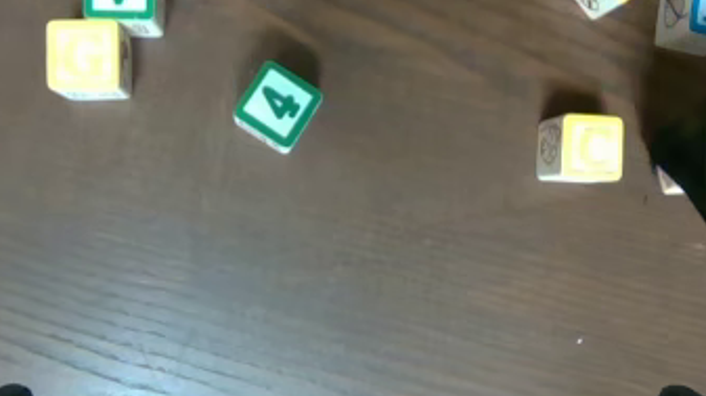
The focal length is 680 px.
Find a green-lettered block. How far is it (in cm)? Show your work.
Pixel: (275, 112)
Edge pixels: (258, 138), (297, 76)
Size in the image = √((297 - 258)² + (138 - 76)²) = 73 px
Real size ≈ 3.2 cm
Distance from the camera = focal length · real size / size in the image = 680 · 3.2 / 73 = 29.8 cm
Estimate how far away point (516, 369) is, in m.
0.338
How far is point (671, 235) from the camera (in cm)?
34.9
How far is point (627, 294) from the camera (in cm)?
34.5
